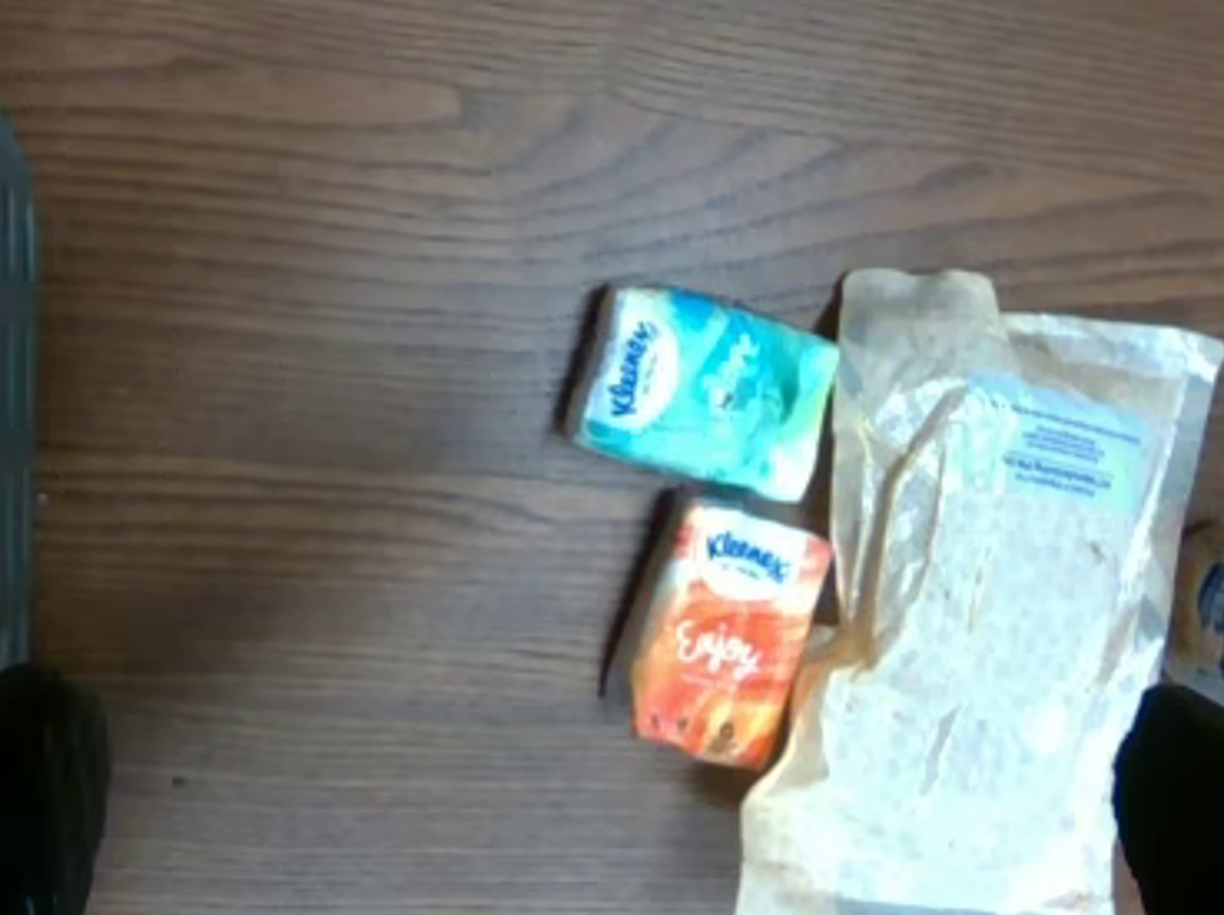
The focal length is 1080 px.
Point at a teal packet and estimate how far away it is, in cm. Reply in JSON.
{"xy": [704, 386], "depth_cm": 32.7}
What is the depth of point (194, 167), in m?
0.33
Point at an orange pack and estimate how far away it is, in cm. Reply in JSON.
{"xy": [718, 628], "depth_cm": 33.2}
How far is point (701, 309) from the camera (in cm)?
33.0
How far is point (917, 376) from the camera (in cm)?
33.8
